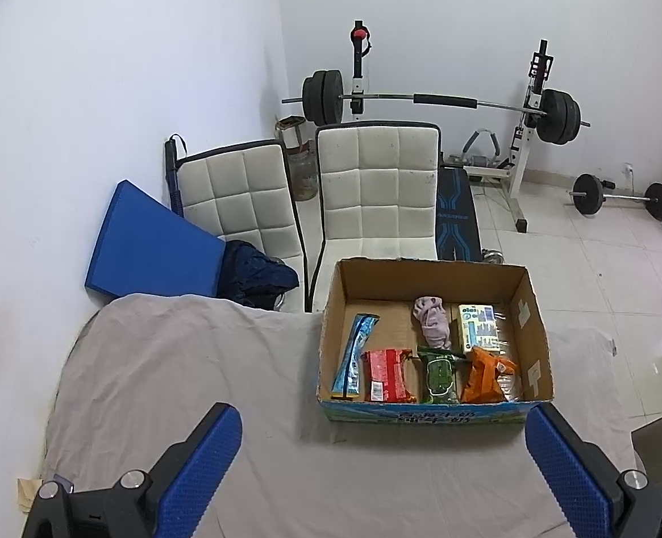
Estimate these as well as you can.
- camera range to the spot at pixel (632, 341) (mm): 1247
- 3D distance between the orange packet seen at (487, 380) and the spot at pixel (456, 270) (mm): 204
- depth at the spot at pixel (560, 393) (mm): 484
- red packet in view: Y
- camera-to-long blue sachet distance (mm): 558
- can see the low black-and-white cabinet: N
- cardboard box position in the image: (536, 338)
